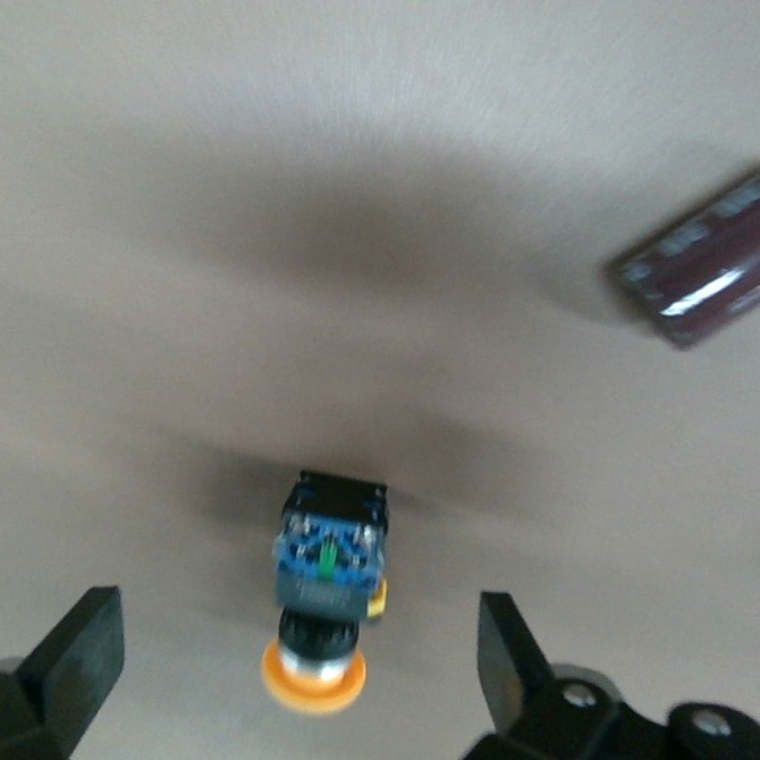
Q1. The dark maroon cylinder @ 737,255 sits on which side of the fingers, left or right?
(A) right
(B) left
A1. (A) right

Q2. Camera frame question: should the TCP go up or down to point at the dark maroon cylinder @ 737,255?
(A) down
(B) up
A2. (B) up

